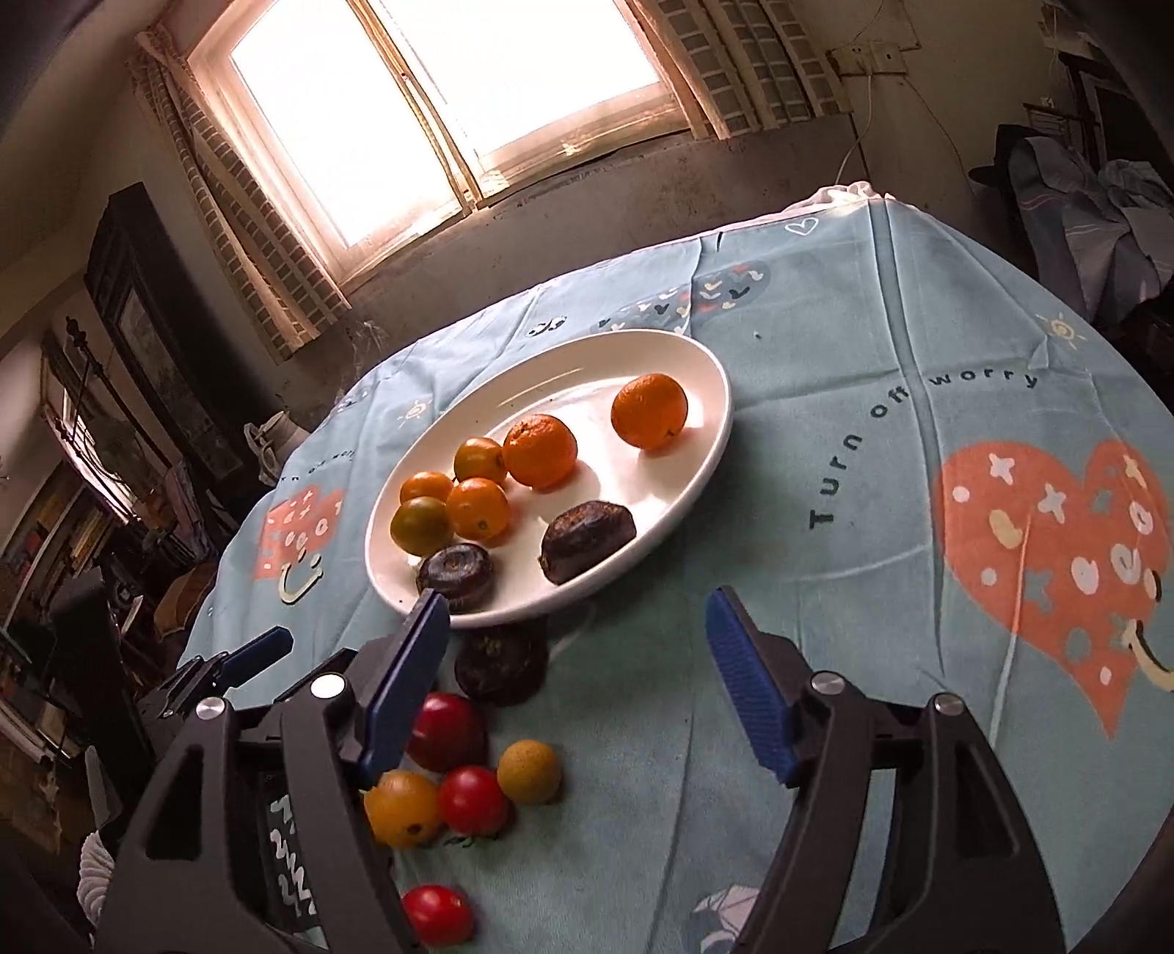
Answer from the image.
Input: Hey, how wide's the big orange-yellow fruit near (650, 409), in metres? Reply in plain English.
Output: The big orange-yellow fruit near (650, 409) is approximately 0.043 m in width.
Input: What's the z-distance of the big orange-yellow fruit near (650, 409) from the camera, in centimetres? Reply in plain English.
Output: The big orange-yellow fruit near (650, 409) sits 23.9 cm from the camera.
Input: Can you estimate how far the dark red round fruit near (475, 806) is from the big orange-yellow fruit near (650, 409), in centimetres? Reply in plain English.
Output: The Euclidean distance from the big orange-yellow fruit near (650, 409) to the dark red round fruit near (475, 806) measures 20.8 cm.
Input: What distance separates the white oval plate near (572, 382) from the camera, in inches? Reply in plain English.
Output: The white oval plate near (572, 382) sits 13.8 in from the camera.
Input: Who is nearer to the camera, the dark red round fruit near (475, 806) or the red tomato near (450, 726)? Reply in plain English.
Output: Comparing how far the dark red round fruit near (475, 806) and the red tomato near (450, 726) are from the camera, the nearer is the dark red round fruit.
